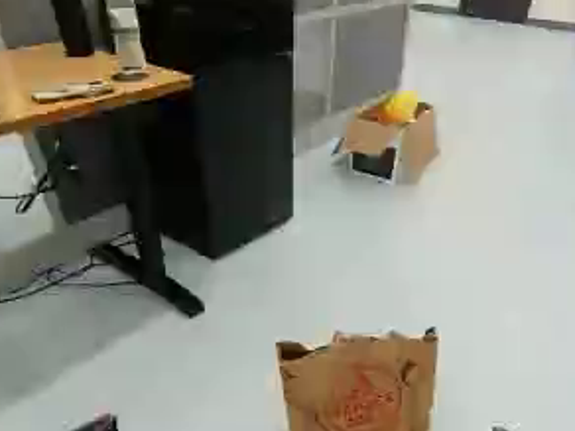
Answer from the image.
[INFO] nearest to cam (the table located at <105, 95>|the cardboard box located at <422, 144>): the table
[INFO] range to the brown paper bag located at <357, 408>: 1.0 m
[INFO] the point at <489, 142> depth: 3.0 m
